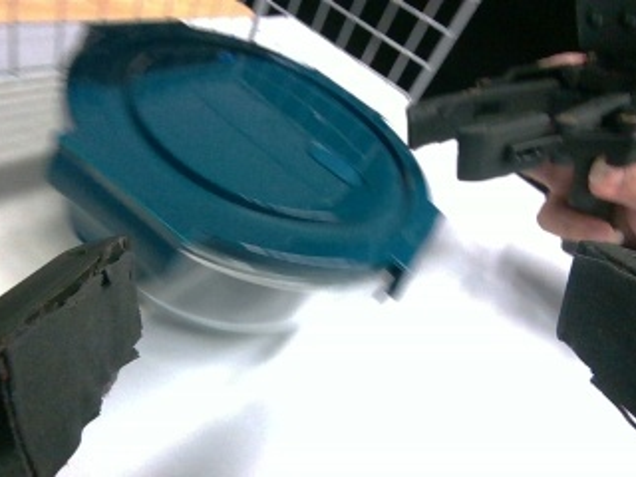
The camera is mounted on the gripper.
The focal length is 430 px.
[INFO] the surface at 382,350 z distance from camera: 23.1 centimetres.
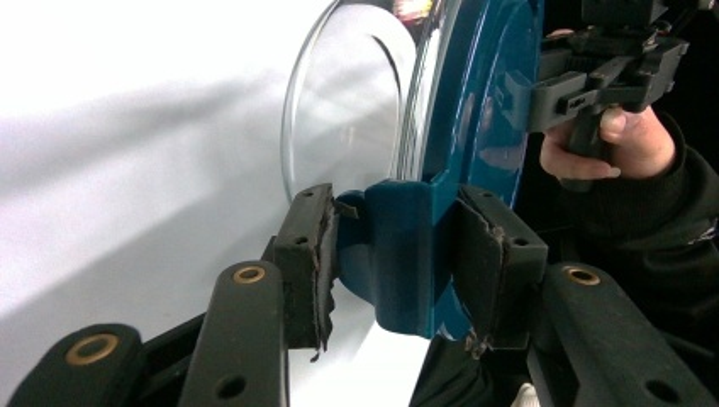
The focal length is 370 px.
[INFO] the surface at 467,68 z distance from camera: 9.7 centimetres.
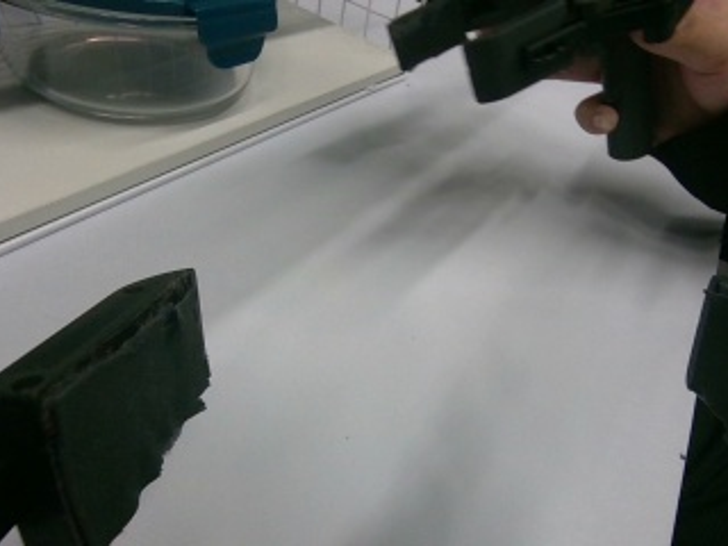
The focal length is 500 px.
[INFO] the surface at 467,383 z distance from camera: 20.2 centimetres.
